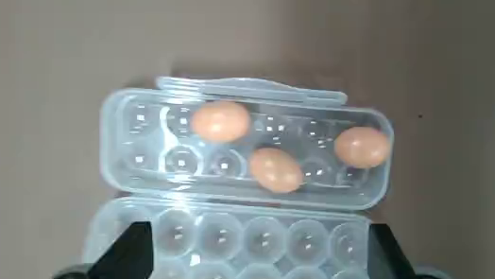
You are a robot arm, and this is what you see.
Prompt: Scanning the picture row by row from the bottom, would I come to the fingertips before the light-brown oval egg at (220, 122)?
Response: yes

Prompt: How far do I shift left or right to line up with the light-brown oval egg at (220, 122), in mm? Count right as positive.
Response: -55

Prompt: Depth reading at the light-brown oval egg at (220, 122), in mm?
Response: 357

